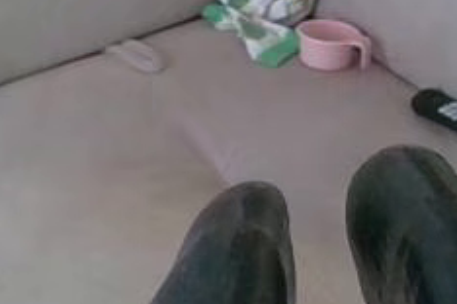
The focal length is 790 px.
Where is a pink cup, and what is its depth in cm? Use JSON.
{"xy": [331, 45], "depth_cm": 95.0}
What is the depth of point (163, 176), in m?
0.847
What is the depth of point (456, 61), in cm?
86.6
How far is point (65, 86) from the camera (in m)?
1.010
